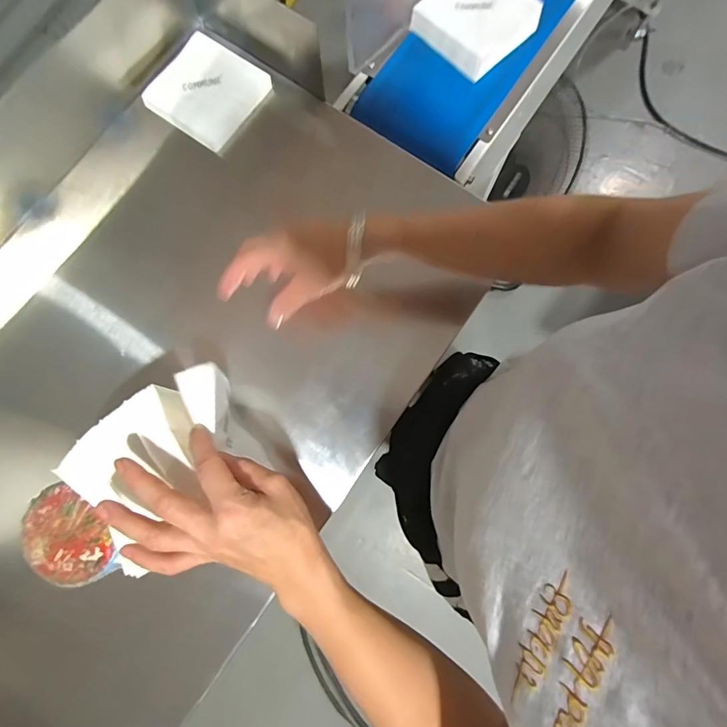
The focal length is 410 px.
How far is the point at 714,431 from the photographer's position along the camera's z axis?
0.540 feet

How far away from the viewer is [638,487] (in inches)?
7.10

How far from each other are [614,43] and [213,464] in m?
1.996

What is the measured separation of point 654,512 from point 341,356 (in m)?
0.394

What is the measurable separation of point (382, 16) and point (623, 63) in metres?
1.448

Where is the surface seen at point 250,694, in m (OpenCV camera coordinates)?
(-0.414, 1.214, 1.517)

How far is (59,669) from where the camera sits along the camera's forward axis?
55.3 centimetres

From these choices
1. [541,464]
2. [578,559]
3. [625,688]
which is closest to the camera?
[625,688]

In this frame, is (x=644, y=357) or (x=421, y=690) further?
(x=421, y=690)

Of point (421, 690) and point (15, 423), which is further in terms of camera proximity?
point (15, 423)

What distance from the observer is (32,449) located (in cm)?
58.9

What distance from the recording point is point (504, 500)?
0.236 m

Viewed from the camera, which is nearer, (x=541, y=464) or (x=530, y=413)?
(x=541, y=464)

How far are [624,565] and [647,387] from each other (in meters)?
0.082

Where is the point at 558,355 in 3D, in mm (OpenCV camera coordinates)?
(121, -5, 256)

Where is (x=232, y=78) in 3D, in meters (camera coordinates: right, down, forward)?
(-0.164, -0.355, 0.515)

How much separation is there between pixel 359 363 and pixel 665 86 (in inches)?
66.83

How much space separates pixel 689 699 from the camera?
0.468 ft

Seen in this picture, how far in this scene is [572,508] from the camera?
20.6cm

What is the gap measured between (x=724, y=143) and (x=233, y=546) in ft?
6.486

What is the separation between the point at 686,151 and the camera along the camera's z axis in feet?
4.728

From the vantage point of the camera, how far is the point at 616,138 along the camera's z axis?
145.3 cm

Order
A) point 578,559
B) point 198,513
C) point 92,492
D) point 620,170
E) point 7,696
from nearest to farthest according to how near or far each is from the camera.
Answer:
point 578,559 → point 198,513 → point 92,492 → point 7,696 → point 620,170
